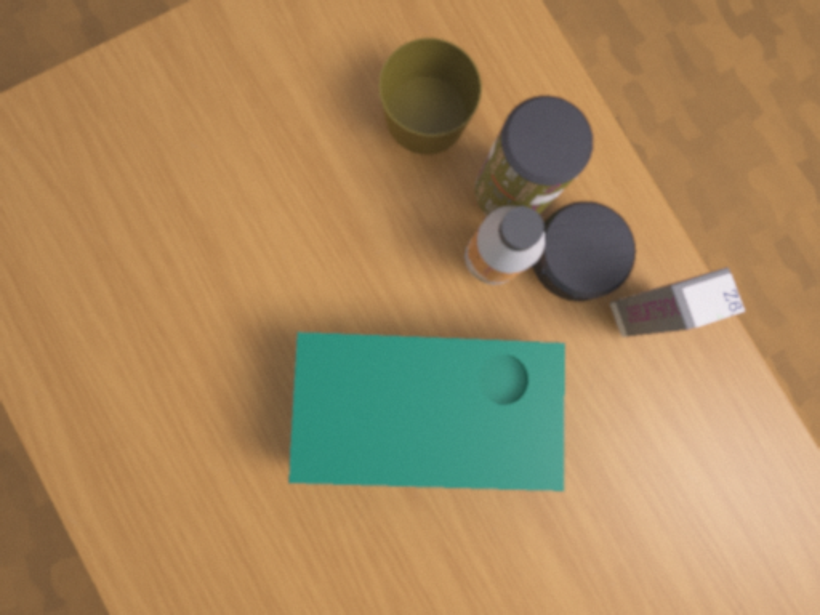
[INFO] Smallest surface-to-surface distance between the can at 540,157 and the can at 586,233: 8 mm
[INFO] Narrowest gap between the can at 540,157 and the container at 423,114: 29 mm
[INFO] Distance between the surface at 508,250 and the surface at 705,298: 143 mm
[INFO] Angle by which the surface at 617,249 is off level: 0 deg
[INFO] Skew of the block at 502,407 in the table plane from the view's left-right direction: 2 deg
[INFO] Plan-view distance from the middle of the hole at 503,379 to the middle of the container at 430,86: 246 mm
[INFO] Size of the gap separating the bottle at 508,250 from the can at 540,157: 4 mm
